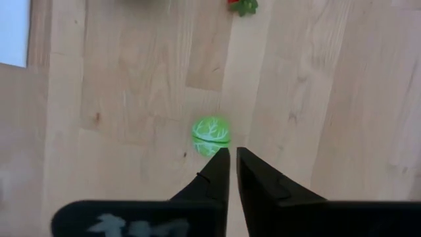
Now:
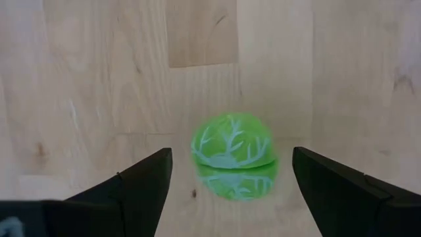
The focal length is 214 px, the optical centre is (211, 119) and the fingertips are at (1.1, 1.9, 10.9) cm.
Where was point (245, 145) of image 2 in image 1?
[217, 131]
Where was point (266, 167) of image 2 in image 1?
[225, 143]
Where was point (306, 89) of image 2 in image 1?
[250, 111]
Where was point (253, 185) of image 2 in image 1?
[217, 149]
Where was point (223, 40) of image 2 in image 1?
[215, 79]
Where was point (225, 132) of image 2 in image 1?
[209, 124]
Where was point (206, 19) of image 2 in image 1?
[209, 67]
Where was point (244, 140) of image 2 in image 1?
[217, 129]
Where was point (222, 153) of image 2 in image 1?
[207, 133]
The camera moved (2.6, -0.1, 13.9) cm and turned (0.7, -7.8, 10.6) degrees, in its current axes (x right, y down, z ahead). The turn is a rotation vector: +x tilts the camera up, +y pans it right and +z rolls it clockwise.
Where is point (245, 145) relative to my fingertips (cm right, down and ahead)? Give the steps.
In image 1: (217, 131)
Lens distortion: small
Corrected for the turn = (217, 131) rotated by (-0.7, 7.8, -10.6) degrees = (249, 130)
Disparity in y = 130 - 145 = -15 px
Pixels from centre = 130 - 119 = 11 px
Depth = (focal length * move down - pixels from centre * move ahead) / disparity = (214 * (-0.1) - 11 * 13.9) / (-15) = (-21.4 - 152.9) / (-15) = -174.3 / (-15) = 11.6 cm
Right of the camera = (x - centre x) * depth / focal length = (245 - 211) * 11.6 / 214 = 1.8 cm
Down from the camera = (y - centre y) * depth / focal length = (145 - 119) * 11.6 / 214 = 1.4 cm
From the fingertips = (right, down, depth) - fingertips = (1.8, 1.4, 11.6) - (1.1, 1.9, 10.9) = (0.7, -0.5, 0.7) cm
Would the fingertips close on that exact spot? maybe
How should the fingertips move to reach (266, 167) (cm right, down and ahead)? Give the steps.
In image 1: (225, 143)
Lens distortion: small, but the point shifts too little to triangulate reliably
Depth by eye ~ 11.4 cm
Right of the camera = (x - centre x) * depth / focal length = (266 - 211) * 11.4 / 214 = 2.9 cm
Down from the camera = (y - centre y) * depth / focal length = (167 - 119) * 11.4 / 214 = 2.6 cm
From the fingertips = (right, down, depth) - fingertips = (2.9, 2.6, 11.4) - (1.1, 1.9, 10.9) = (1.8, 0.7, 0.5) cm
Would the fingertips close on that exact spot? yes
